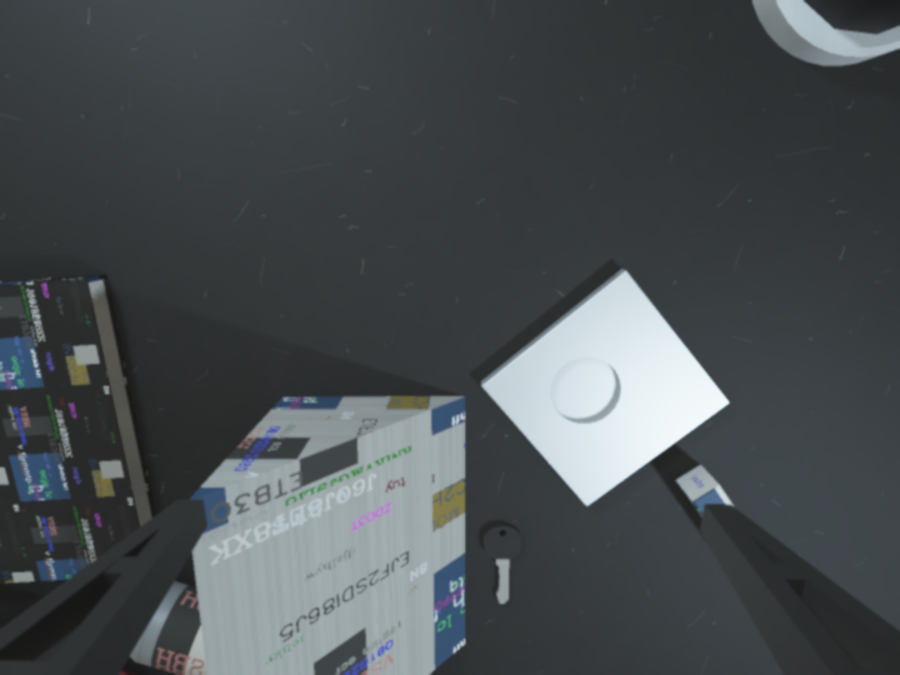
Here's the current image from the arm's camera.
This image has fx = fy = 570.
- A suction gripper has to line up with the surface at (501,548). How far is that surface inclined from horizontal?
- 0 degrees
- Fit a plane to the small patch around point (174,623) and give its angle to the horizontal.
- 47 degrees
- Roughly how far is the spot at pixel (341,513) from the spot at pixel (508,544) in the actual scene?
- 0.114 m
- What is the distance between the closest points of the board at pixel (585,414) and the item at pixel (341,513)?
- 0.012 m
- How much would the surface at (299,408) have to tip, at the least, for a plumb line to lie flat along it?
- 0 degrees
